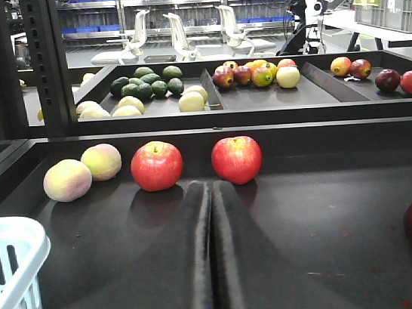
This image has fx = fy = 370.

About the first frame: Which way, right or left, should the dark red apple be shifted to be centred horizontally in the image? Left.
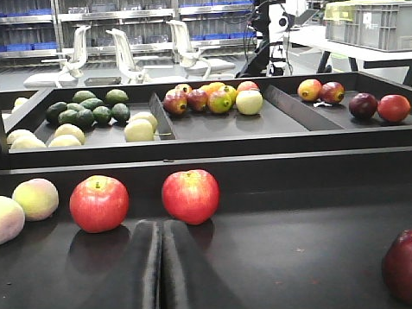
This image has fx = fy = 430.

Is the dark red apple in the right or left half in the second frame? Right.
